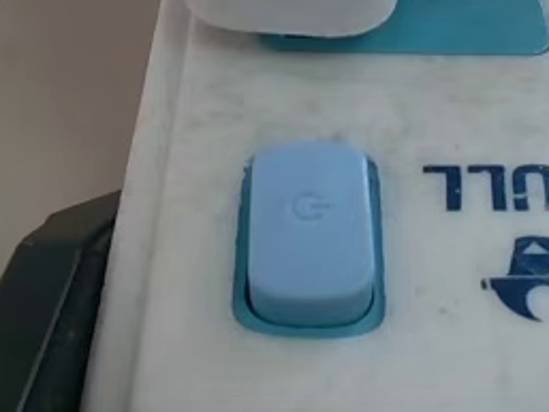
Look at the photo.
Prompt: Suppose the blue socket slid a tiny bit right within the picture. Would its on-screen distance from the pale blue switch grow?
Response: yes

Prompt: Is the blue socket closer to the image's right edge than to its left edge?
Response: yes

